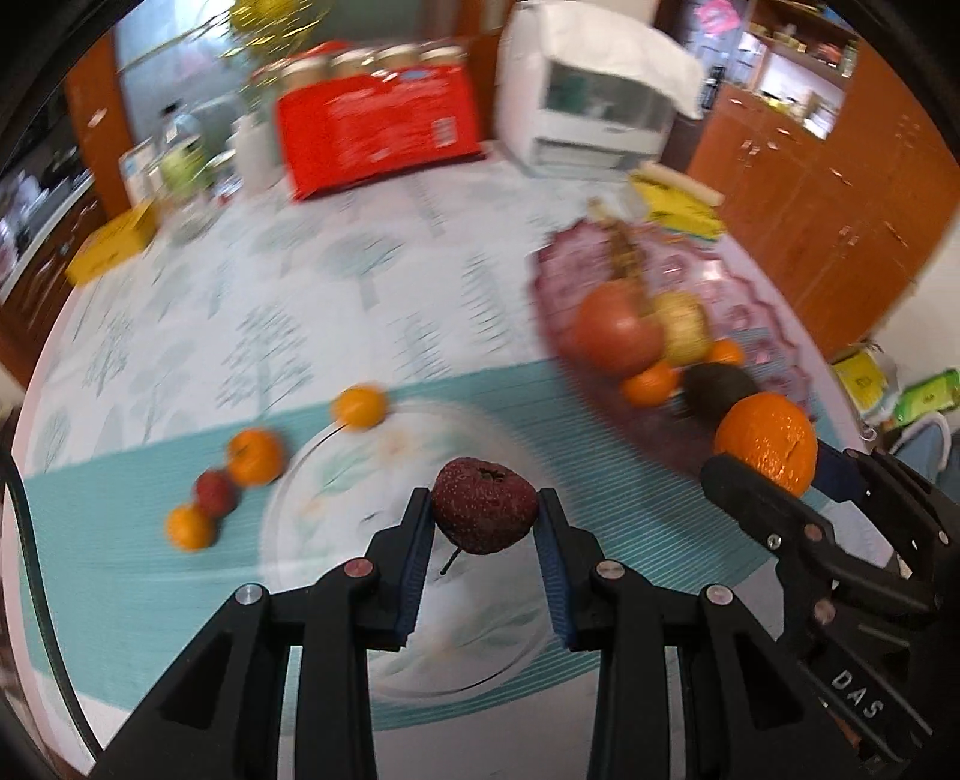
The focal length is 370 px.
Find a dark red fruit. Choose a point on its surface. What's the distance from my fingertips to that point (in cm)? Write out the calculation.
Where the fingertips would meet: pixel (477, 502), depth ≈ 13.1 cm
Dark red fruit: pixel (485, 507), depth ≈ 10.2 cm
Forward = object depth - fingertip depth = 10.2 - 13.1 = -2.9 cm
Right of the fingertips ≈ 0.2 cm
Down from the fingertips ≈ -0.6 cm
Distance = √(forward² + right² + down²) = √((-2.9)² + 0.2² + (-0.6)²) = 3.0 cm
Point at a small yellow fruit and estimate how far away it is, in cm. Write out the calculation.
Position in the image: (361, 407)
Edges: (360, 384), (360, 429)
Apparent size = 429 - 384 = 45 px
Real size ≈ 2.9 cm
Distance = focal length × real size / apparent size = 370 × 2.9 / 45 = 23.8 cm
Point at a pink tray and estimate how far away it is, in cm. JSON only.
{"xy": [571, 266], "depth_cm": 28.9}
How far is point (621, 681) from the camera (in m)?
0.05
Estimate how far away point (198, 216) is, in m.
0.35
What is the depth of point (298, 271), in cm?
32.6
